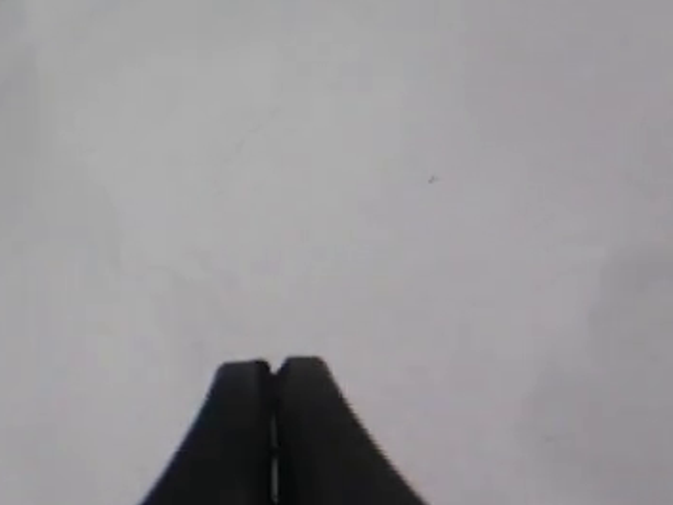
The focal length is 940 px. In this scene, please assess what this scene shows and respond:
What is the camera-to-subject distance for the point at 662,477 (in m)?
0.204

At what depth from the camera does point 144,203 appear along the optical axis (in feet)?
1.156

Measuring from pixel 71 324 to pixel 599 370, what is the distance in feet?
0.655

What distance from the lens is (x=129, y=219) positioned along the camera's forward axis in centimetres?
35.4

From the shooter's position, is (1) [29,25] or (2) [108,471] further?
(1) [29,25]

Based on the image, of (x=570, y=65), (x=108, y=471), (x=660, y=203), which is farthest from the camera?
(x=108, y=471)

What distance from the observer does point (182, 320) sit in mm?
310

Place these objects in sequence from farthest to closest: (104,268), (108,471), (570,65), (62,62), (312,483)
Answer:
(62,62) > (104,268) > (108,471) > (570,65) > (312,483)

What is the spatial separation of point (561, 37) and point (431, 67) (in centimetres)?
4.2

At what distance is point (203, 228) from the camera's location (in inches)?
12.79

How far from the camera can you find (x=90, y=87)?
418 mm

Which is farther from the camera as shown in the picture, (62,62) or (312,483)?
(62,62)

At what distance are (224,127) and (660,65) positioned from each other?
158mm

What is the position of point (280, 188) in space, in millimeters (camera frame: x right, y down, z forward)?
(-19, -21, 311)

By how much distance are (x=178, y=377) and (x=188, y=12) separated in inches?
6.86

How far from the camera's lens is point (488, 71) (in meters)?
0.281

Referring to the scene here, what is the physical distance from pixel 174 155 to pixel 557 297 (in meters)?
0.172

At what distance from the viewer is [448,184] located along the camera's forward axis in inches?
10.63

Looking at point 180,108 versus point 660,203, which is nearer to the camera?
point 660,203

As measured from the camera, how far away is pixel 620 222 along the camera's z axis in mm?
234

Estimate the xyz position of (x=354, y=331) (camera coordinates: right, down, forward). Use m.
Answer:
(0.005, 0.022, 0.266)

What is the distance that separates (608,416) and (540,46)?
0.363 ft

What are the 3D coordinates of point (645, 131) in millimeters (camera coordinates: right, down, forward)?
(77, -31, 242)
